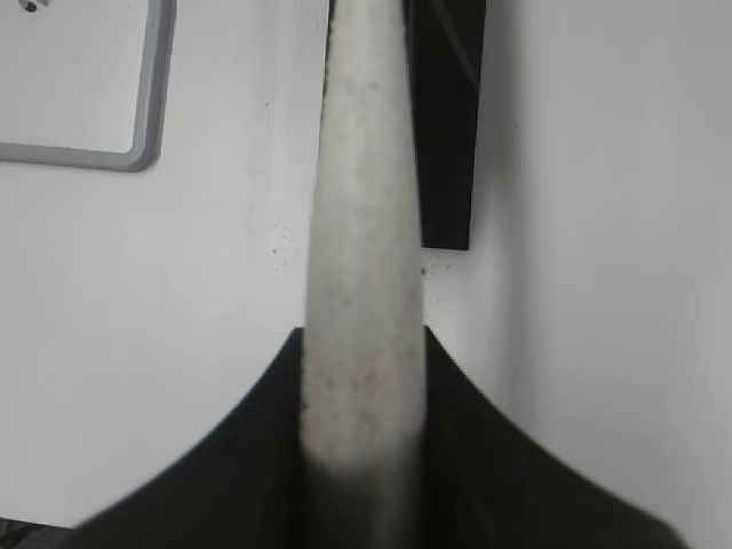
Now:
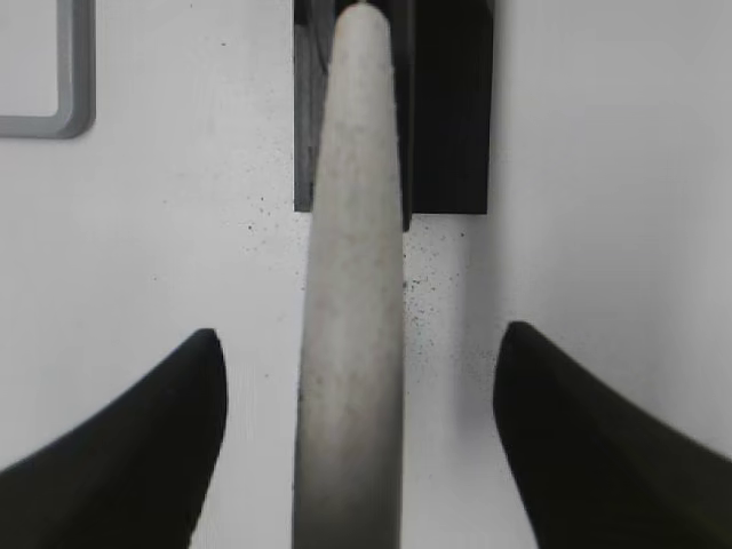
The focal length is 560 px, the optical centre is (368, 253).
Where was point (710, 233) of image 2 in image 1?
[652, 277]
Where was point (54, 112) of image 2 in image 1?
[128, 150]
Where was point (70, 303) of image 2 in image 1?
[119, 305]
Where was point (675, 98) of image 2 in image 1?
[622, 167]
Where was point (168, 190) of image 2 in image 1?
[211, 216]
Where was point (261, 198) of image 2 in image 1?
[286, 227]
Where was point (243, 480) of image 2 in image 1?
hidden
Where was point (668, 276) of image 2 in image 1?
[617, 310]
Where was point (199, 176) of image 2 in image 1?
[237, 207]
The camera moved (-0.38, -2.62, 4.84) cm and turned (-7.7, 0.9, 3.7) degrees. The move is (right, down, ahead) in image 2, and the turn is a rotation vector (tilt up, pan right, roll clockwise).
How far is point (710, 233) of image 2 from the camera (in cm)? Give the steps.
In image 1: (652, 277)
Lens distortion: small
Corrected for the turn = (652, 277) rotated by (7.7, -0.9, -3.7) degrees = (641, 184)
Shift in x = 641 - 710 = -69 px
Pixels from centre = 641 - 368 = 273 px
Depth = (focal length * move right - pixels from centre * move ahead) / shift = (560 * (-0.38) - 273 * 4.84) / (-69) = (-212.8 - 1321.32) / (-69) = -1534.12 / (-69) = 22.2 cm
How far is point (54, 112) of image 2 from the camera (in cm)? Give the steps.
In image 1: (128, 150)
Lens distortion: small
Corrected for the turn = (128, 150) rotated by (7.7, -0.9, -3.7) degrees = (100, 86)
Shift in x = 100 - 54 = 46 px
Pixels from centre = 100 - 368 = -268 px
Depth = (focal length * move right - pixels from centre * move ahead) / shift = (560 * (-0.38) - (-268) * 4.84) / 46 = (-212.8 - (-1297.12)) / 46 = 1084.32 / 46 = 23.6 cm
